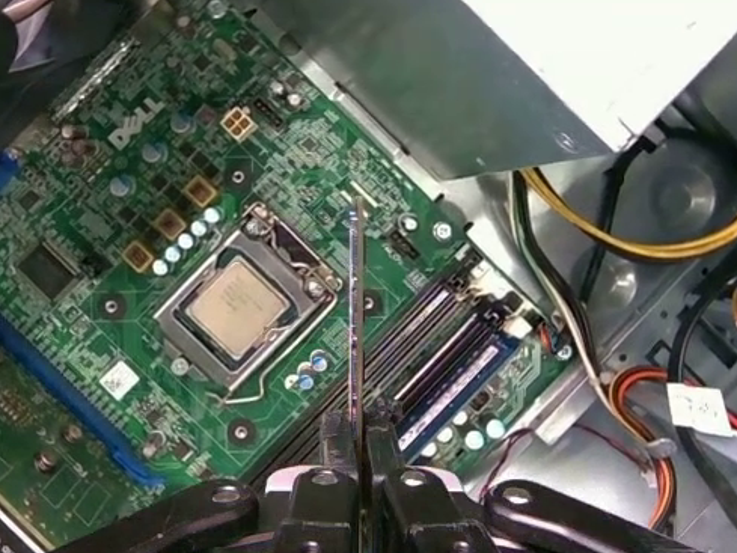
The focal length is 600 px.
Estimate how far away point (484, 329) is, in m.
0.240
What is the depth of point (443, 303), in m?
0.246
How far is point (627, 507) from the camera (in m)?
0.270
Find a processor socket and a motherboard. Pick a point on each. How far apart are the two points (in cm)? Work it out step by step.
Processor socket: at (264, 287), depth ≈ 24.4 cm
Motherboard: at (113, 330), depth ≈ 24.9 cm
Offset across the image ≈ 6.6 cm
Depth offset = 24.9 - 24.4 = 0.5 cm
Straight-line distance = √(offset across the image² + depth offset²) = √(6.6² + 0.5²) = 6.6 cm
